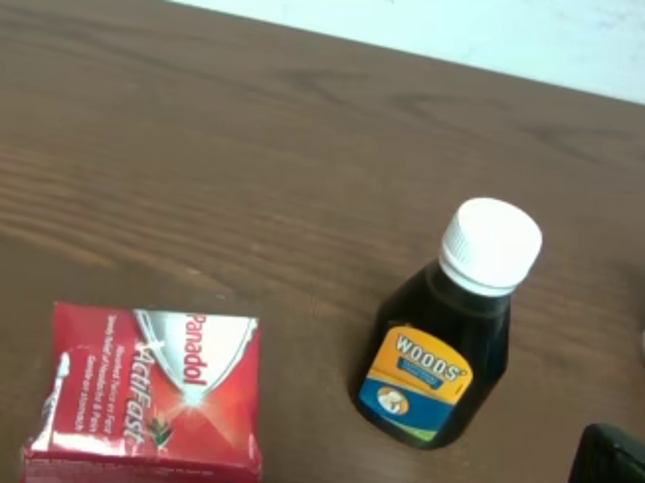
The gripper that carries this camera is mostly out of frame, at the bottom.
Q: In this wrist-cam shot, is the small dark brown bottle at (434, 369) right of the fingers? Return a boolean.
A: true
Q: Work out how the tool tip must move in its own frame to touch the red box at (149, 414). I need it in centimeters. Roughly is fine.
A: left by 4 centimeters, then down by 9 centimeters, then forward by 11 centimeters
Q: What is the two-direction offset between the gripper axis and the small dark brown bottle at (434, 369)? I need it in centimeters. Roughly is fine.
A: right by 7 centimeters, then down by 8 centimeters
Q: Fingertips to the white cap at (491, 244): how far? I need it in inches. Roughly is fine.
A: 6 inches
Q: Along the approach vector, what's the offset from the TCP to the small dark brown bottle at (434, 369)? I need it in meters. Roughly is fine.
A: 0.13 meters
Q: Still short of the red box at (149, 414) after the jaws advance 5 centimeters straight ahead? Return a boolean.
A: true
